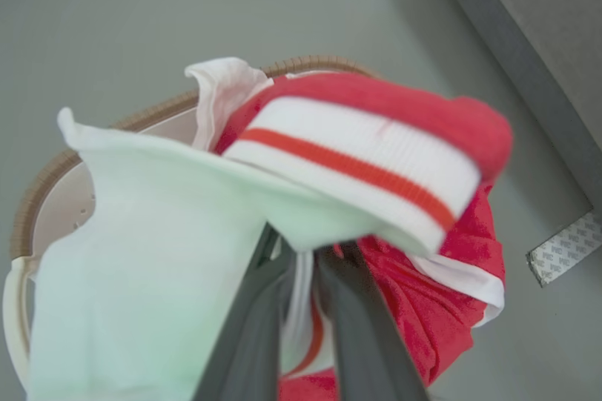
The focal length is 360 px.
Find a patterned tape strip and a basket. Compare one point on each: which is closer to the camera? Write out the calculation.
Patterned tape strip: pixel (566, 247), depth ≈ 43.6 cm
Basket: pixel (38, 186), depth ≈ 23.3 cm
Comparison: 23.3 < 43.6
Closer to the camera: basket
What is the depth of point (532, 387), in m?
0.388
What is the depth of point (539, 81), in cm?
39.6
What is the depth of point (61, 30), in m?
0.435
